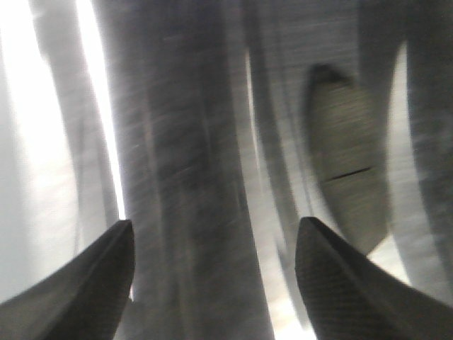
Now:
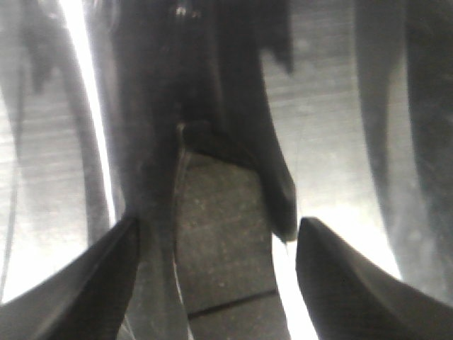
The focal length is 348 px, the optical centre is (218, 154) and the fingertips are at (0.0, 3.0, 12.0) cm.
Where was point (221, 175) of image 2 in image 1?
[343, 88]
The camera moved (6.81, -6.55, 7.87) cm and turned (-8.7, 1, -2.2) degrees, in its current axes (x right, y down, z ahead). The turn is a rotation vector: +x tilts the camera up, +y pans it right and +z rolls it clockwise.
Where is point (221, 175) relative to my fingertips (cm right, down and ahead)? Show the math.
In image 1: (343, 88)
Lens distortion: small
With the camera's turn undone = (343, 88) rotated by (8.7, -1, 2.2) degrees = (345, 37)
Parallax in y = 37 - 175 = -138 px
Pixels from centre = 37 - 154 = -117 px
Depth = (focal length * move down - pixels from centre * move ahead) / parallax = (348 * (-6.55) - (-117) * 7.87) / (-138) = (-2279.4 - (-920.79)) / (-138) = -1358.61 / (-138) = 9.8 cm
Right of the camera = (x - centre x) * depth / focal length = (221 - 218) * 9.8 / 348 = 0.1 cm
Down from the camera = (y - centre y) * depth / focal length = (175 - 154) * 9.8 / 348 = 0.6 cm
From the fingertips = (right, down, depth) - fingertips = (0.1, 0.6, 9.8) - (0.0, 3.0, 12.0) = (0.1, -2.4, -2.2) cm
If I closed now, would that point be between the fingertips? no
